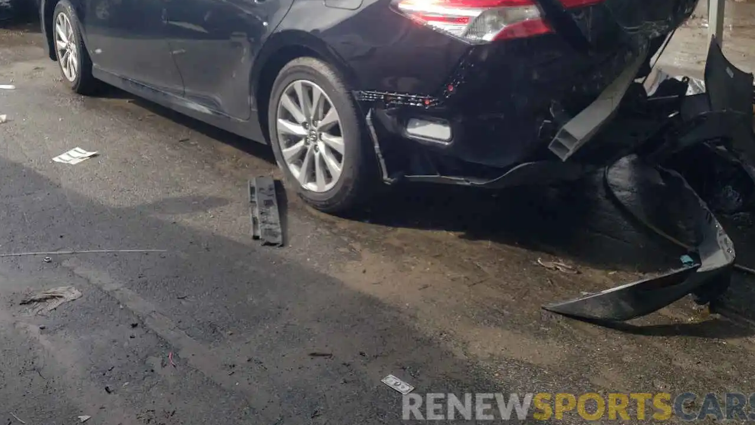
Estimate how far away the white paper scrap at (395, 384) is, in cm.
287.3
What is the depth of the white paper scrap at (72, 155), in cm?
527.7
